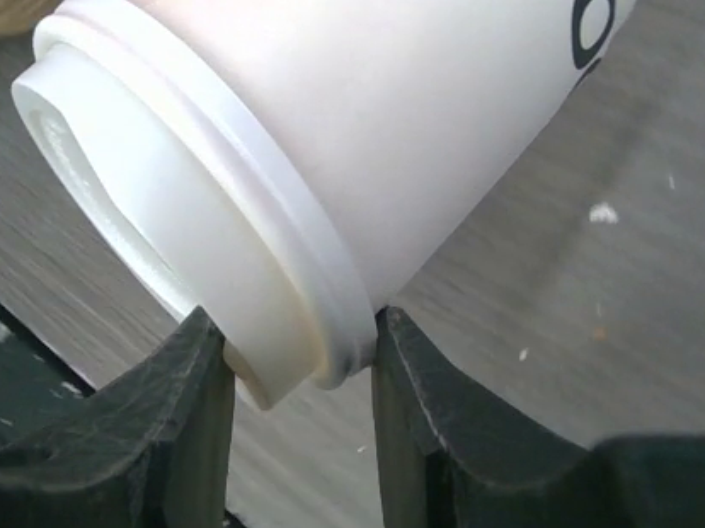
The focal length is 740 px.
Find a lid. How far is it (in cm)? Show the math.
Pixel: (176, 172)
Edge pixels: (48, 18), (344, 377)
Size in the image = √((344 − 48)² + (377 − 18)²) = 465 px
Physical size ≈ 7.6 cm
Depth = focal length × physical size ÷ size in the image = 740 × 7.6 ÷ 465 = 12.1 cm
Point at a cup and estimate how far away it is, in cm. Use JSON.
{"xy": [285, 106], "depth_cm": 11.6}
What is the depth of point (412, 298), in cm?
30.9
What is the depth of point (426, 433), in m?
0.084
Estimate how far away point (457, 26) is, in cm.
13.2
